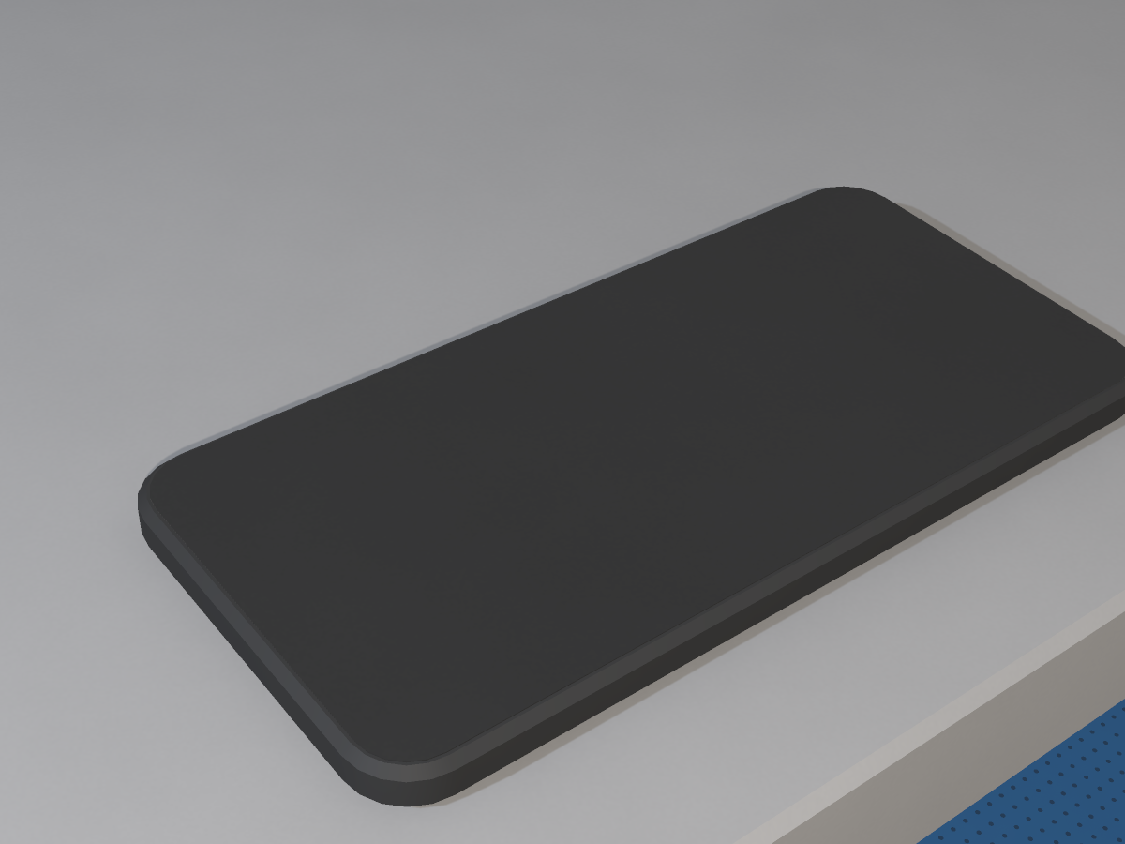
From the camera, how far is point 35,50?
0.388 meters

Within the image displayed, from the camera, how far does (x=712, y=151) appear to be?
364mm

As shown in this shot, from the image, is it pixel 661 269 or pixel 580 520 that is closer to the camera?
pixel 580 520

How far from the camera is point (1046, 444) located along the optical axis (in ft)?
0.937

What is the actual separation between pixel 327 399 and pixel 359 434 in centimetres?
1.0

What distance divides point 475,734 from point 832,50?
224 mm

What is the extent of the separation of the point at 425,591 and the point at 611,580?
2.7 centimetres

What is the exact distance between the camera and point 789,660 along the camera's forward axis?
0.254 metres

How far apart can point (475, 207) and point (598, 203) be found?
0.080 ft

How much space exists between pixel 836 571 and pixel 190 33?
0.213m

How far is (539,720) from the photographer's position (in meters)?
0.234

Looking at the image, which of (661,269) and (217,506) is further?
(661,269)

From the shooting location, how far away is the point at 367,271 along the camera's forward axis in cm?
32.6

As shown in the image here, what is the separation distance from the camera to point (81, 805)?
0.229 metres

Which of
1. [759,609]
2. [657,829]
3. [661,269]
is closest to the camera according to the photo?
[657,829]

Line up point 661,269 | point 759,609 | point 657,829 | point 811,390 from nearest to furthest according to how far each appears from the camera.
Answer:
point 657,829 → point 759,609 → point 811,390 → point 661,269

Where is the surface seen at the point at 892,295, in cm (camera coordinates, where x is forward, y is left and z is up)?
(31.2, -5.8, 2.2)

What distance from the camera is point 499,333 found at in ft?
0.980

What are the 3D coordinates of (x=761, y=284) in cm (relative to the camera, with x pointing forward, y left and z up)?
(31.3, -3.5, 2.4)

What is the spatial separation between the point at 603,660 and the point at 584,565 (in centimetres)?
1.9

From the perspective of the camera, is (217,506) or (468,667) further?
(217,506)

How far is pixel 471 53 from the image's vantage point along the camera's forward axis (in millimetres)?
394

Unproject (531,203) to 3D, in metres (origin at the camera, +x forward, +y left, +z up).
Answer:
(0.346, 0.006, 0.043)
